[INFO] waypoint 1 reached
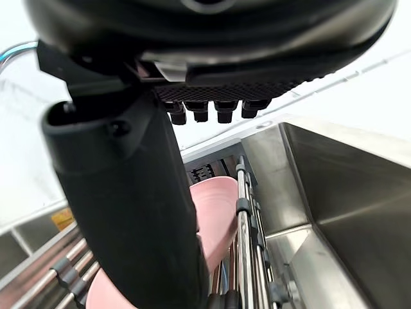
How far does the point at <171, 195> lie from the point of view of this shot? 61 mm
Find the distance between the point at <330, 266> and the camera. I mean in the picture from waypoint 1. 295 mm
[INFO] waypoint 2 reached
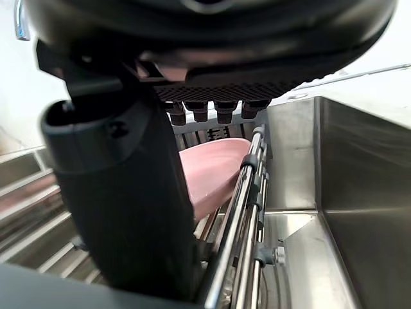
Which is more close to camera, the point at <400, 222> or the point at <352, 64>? The point at <400, 222>
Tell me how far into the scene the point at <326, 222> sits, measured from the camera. 331 mm
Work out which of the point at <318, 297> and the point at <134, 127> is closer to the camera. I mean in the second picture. The point at <134, 127>
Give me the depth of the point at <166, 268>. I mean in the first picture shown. 68 mm
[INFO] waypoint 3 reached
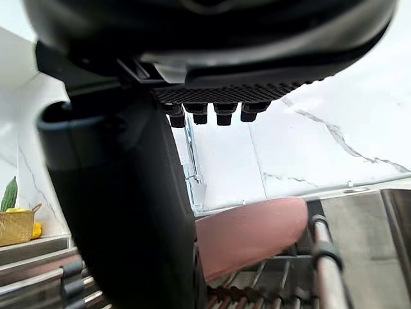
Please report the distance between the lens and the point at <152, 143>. 55 mm
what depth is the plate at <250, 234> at 142 mm
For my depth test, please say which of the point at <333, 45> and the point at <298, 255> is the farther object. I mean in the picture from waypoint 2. The point at <298, 255>
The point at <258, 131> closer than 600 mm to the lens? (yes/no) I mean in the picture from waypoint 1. Yes
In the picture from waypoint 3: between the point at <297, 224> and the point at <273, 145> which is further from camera The point at <273, 145>
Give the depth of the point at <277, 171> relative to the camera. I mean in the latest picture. 428 mm
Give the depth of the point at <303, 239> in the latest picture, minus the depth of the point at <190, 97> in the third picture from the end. 103 mm
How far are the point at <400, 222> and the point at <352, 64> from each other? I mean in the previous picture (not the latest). 356 mm
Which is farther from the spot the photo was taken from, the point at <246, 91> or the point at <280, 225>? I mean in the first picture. The point at <280, 225>
